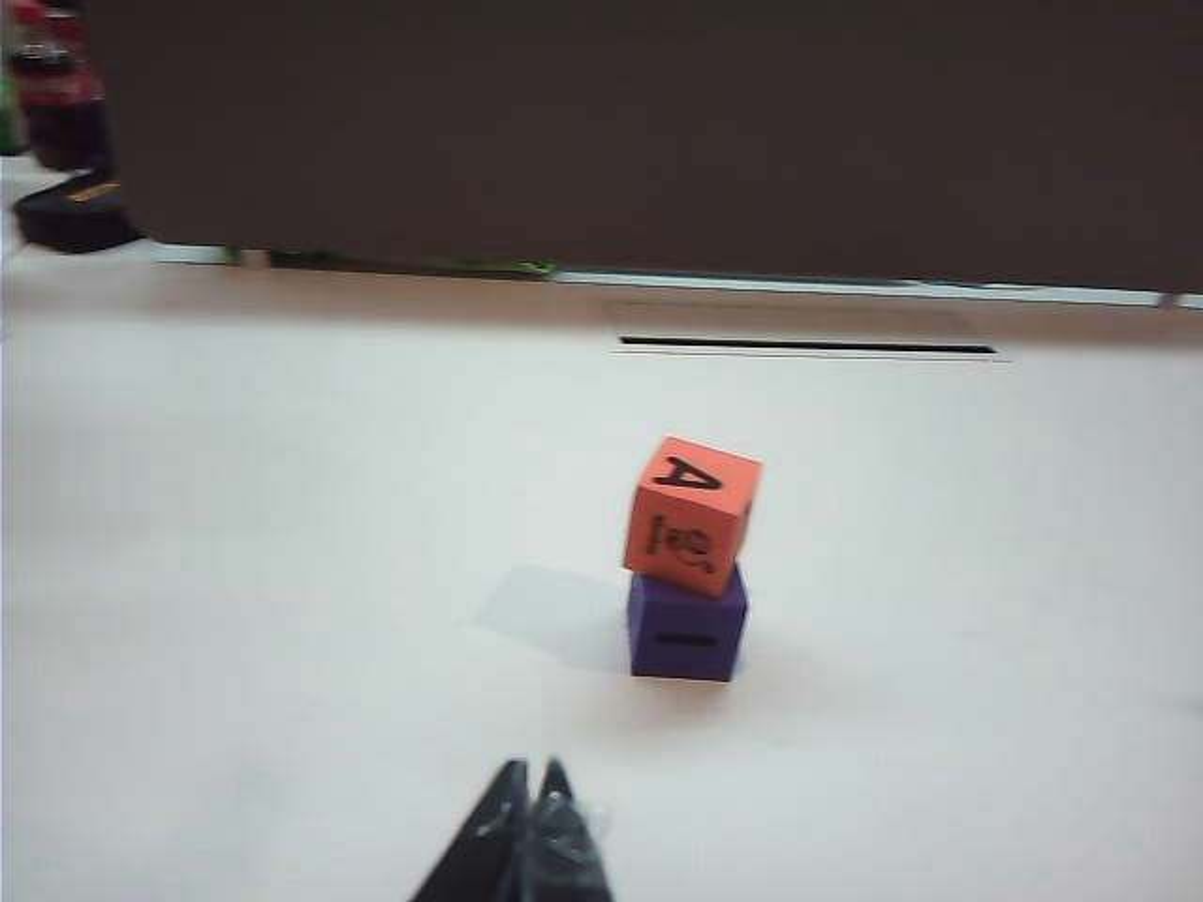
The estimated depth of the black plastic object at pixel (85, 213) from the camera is 75.0 cm.
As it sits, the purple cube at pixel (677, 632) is 5.0 cm tall.
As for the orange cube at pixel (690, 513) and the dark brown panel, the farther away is the dark brown panel.
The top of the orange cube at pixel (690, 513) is 10.0 cm above the table.
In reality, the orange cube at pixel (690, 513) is 5.3 cm wide.
